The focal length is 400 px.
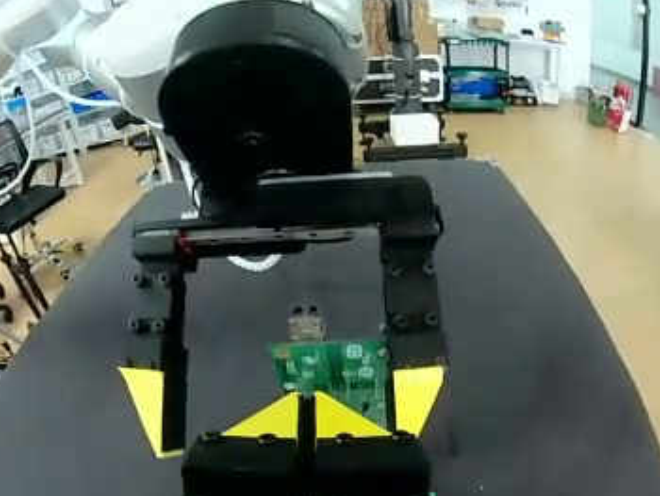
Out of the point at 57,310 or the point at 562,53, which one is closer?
the point at 57,310

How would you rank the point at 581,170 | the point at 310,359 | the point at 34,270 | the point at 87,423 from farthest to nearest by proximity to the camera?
1. the point at 581,170
2. the point at 34,270
3. the point at 87,423
4. the point at 310,359

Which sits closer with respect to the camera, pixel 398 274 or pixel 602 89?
pixel 398 274

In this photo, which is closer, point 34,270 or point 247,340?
point 247,340

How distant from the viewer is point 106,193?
2863 millimetres

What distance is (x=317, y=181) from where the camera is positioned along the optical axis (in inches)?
6.75

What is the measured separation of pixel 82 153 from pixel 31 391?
485.3cm

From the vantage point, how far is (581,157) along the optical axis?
2.457 m

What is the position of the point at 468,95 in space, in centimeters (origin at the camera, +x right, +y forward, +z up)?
(131.3, 342.1, 144.8)

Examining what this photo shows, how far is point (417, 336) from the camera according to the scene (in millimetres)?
141

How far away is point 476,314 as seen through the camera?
37.9 centimetres

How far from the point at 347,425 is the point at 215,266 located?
0.436 metres

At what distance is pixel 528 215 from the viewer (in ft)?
1.700

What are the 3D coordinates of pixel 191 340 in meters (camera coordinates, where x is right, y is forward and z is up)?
(-0.144, 0.391, -0.096)

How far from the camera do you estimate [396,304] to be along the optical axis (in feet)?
0.487

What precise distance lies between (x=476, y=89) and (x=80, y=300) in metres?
3.765

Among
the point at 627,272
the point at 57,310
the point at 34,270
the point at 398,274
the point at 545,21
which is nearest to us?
the point at 398,274

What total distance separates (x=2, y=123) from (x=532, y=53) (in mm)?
4683

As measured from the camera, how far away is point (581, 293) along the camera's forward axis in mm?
375

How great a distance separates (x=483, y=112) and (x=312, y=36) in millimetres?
3839

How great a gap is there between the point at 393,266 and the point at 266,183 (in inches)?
2.59

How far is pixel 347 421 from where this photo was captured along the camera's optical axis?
95 mm

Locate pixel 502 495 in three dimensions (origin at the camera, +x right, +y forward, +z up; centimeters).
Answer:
(12.2, 22.1, -17.3)
